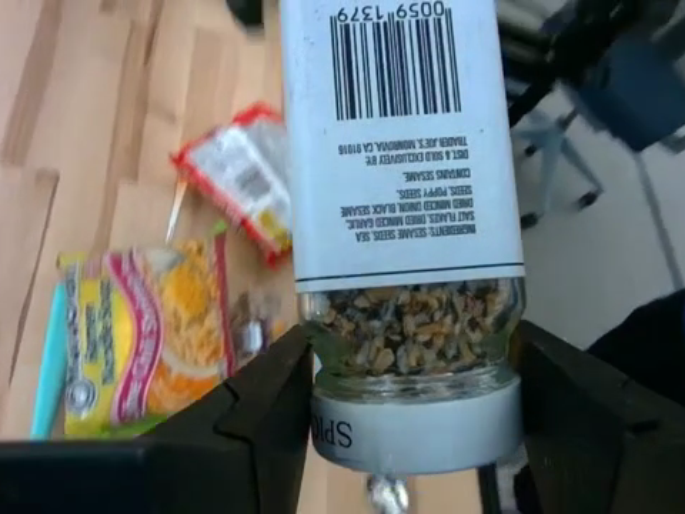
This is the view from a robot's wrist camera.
Camera distance of the point at [93, 426]?

The depth is 30.0 centimeters.

State how much farther from the camera the point at [594, 109] is than the point at [104, 243].

100.0 centimeters, approximately.

Is the point at [236, 430] less than 10 centimeters away from where the picture was taken? (Y/N)

Y

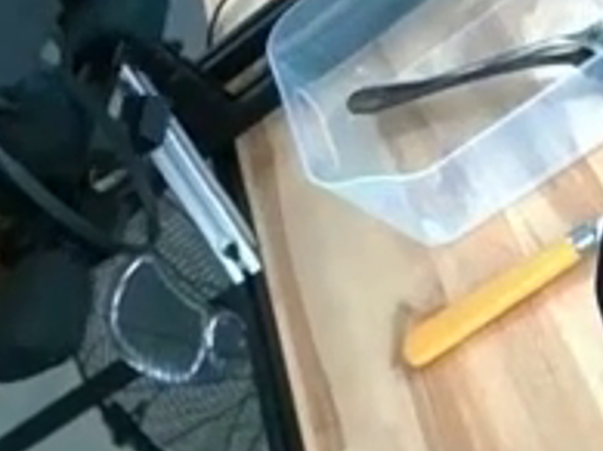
Camera distance of the point at [289, 322]?

The depth is 55.9 centimeters.

State how much farther from the camera the point at [360, 149] is than the point at [551, 372].

12.7 centimeters, approximately.

Is the point at [483, 50] less than 80 centimeters away from where the picture was taken? (Y/N)

Y

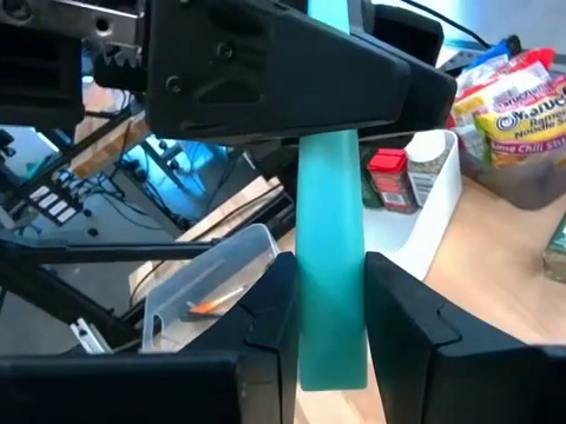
Camera distance of the point at [311, 80]?

The depth is 8.9 centimeters.

State how much farther from the camera the point at [1, 298] is than the point at [39, 64].

280.3 centimeters, approximately.

Is the point at [441, 242] less than 90 centimeters away from where the picture was taken? (Y/N)

Y

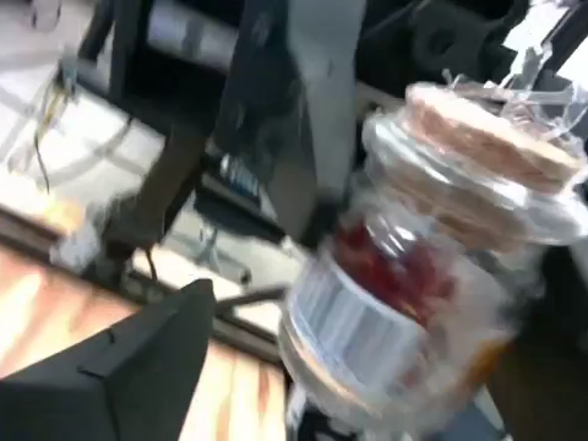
Camera distance of the point at [154, 184]?

The depth is 58.2 centimeters.

State how much farther from the camera the point at [9, 371] is than the point at [526, 221].

40.6 centimeters, approximately.

Is the point at [5, 121] less than 100 centimeters away from where the picture was taken? (Y/N)

N

